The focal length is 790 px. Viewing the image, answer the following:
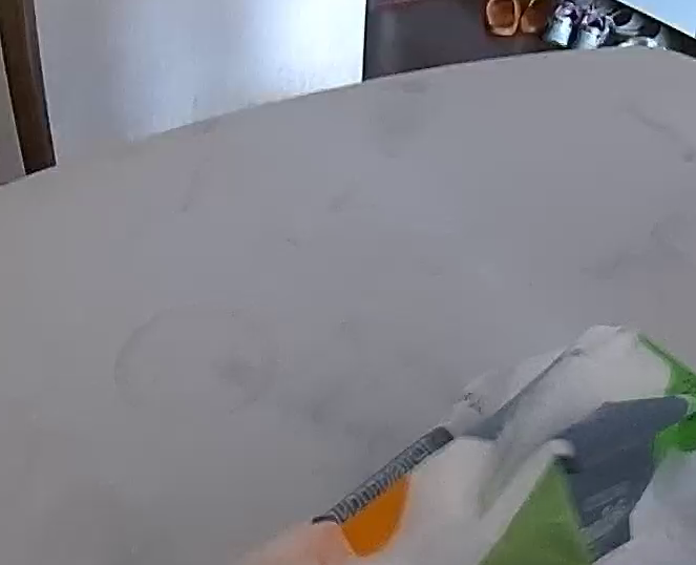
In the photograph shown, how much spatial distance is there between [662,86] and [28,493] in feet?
1.131

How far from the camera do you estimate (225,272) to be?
248 mm

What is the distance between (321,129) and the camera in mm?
317

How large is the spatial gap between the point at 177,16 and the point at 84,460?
36.32 inches

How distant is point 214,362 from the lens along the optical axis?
219mm

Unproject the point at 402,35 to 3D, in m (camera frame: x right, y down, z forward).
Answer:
(0.153, -0.757, 2.311)

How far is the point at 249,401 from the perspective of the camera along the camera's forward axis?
208 millimetres

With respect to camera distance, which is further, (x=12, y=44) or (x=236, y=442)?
(x=12, y=44)

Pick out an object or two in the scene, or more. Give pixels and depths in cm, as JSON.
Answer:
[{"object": "white table", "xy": [9, 399], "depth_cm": 20.6}]

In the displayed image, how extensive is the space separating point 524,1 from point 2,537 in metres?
2.490

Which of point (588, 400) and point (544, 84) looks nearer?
point (588, 400)

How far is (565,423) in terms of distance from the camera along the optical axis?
0.140 m

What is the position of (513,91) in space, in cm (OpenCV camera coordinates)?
(7.4, -9.0, 35.1)

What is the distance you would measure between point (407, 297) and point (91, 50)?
85.7 cm

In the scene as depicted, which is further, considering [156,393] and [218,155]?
[218,155]

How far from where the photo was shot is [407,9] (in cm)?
247.8

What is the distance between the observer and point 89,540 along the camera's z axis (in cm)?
17.4

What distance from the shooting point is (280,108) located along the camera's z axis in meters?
0.329
